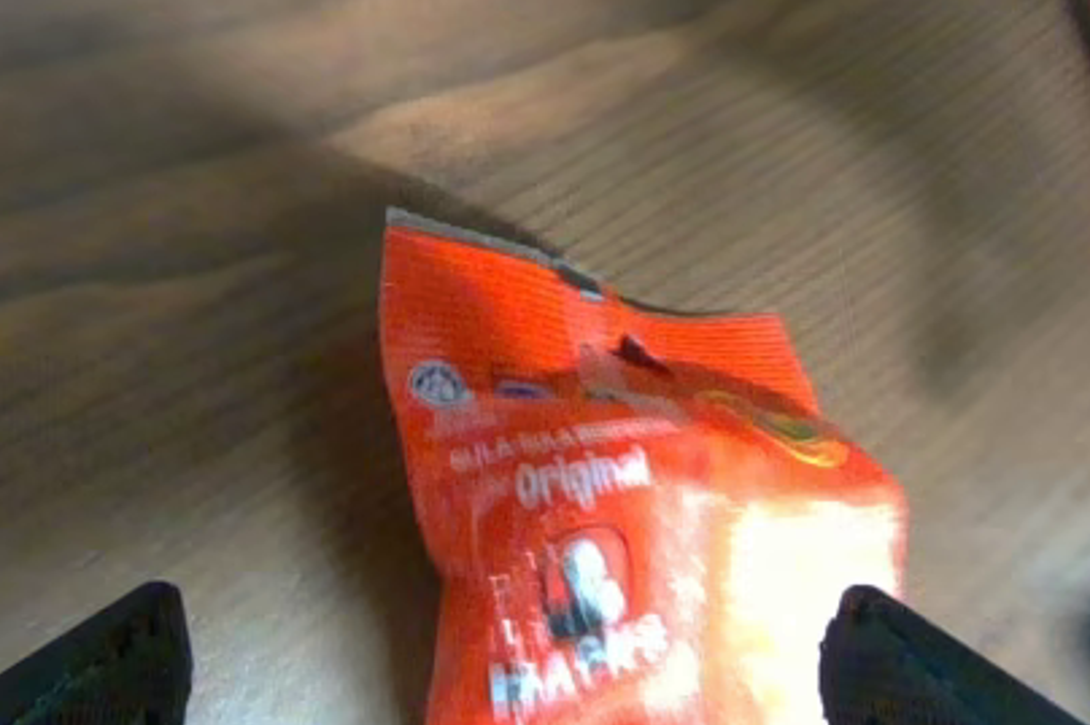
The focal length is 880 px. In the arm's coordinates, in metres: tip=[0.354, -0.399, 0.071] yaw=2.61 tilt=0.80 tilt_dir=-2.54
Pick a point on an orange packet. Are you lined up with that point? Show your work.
Orange packet: at (659, 516)
Going straight down, the gripper lands at: (333, 597)
Offset right in the image ≈ 0.042 m
Offset up in the image ≈ 0.015 m
Image right, in the arm's axes = (cos(yaw), sin(yaw)) = (cos(2.61), sin(2.61)) = (-0.862, 0.507)
Image up, in the arm's axes = (-sin(yaw), cos(yaw)) = (-0.507, -0.862)
Move = offset right × image right + offset up × image up = 0.042 × (-0.862, 0.507) + 0.015 × (-0.507, -0.862) = (-0.044, 0.008) m
Target = tip + move = (0.354, -0.399) + (-0.044, 0.008) = (0.310, -0.391) m
Distance to move = √((-0.044)² + 0.008²) = 0.045 m
Lined up (within 0.02 m)? 0.045 ≥ 0.02, so no
